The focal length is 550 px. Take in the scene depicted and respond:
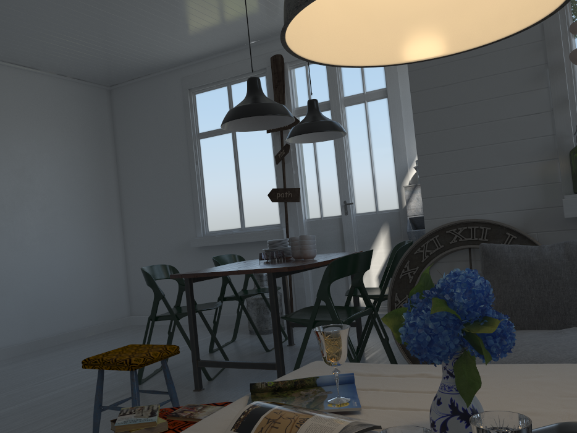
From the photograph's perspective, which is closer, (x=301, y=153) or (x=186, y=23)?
(x=186, y=23)

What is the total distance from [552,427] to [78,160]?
25.1ft

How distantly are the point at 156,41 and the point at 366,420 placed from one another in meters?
6.38

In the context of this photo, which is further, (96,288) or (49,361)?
(96,288)

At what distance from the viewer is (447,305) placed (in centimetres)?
105

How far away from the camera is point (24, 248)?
6.88 metres

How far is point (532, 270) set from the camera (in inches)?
115

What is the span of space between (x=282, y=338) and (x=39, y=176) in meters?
3.88

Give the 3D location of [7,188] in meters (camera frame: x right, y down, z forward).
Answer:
(-3.50, -0.35, 6.76)

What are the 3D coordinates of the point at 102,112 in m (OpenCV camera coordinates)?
(-2.83, -1.58, 8.26)

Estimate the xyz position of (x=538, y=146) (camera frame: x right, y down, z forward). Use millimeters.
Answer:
(1565, -435, 3462)

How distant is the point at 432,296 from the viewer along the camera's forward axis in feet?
3.50

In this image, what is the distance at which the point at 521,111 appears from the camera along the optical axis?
11.5ft

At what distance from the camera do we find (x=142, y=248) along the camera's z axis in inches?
323

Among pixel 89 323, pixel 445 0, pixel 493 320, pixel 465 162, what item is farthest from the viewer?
pixel 89 323

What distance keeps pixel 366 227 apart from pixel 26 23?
4403 mm

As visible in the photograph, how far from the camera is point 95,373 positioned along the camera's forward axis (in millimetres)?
5262

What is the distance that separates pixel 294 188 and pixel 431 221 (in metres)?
3.11

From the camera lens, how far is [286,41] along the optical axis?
121cm

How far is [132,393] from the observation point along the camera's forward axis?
305 centimetres

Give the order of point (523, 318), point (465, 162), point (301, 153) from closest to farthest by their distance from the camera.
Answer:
point (523, 318)
point (465, 162)
point (301, 153)

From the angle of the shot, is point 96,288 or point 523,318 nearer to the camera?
point 523,318

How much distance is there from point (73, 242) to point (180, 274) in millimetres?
3881
